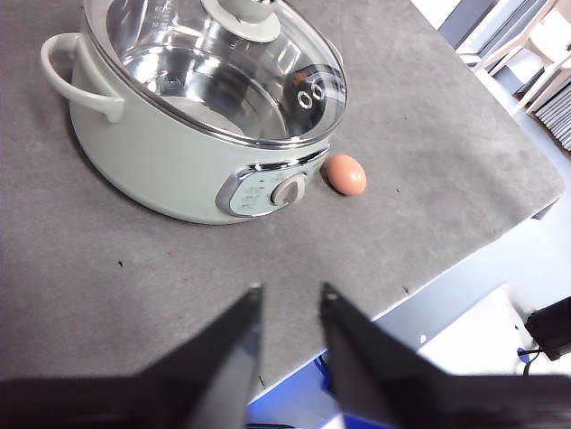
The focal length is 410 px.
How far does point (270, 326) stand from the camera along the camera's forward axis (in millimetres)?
384

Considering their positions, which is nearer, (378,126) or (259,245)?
(259,245)

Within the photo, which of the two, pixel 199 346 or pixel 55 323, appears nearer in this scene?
pixel 199 346

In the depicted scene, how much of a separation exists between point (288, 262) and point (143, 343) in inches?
6.46

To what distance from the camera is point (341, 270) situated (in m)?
0.461

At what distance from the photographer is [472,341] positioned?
0.484 metres

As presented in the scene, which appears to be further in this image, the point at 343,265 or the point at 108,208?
the point at 343,265

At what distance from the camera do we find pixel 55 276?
12.96 inches

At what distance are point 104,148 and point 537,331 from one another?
543 mm

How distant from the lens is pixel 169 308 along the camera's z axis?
0.353 meters

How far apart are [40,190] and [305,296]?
26.4 cm

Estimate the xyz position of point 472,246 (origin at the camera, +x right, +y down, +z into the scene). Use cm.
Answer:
(27.2, 4.6, 59.4)

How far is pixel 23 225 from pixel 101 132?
0.329 feet

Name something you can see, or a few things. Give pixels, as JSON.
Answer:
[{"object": "pale floor", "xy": [538, 259]}]

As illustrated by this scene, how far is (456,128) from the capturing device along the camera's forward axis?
2.513 feet

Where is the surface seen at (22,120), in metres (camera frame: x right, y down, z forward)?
(-0.251, -0.089, 0.396)

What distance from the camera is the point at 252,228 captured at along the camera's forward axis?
17.27 inches

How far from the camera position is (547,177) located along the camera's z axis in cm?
82.2
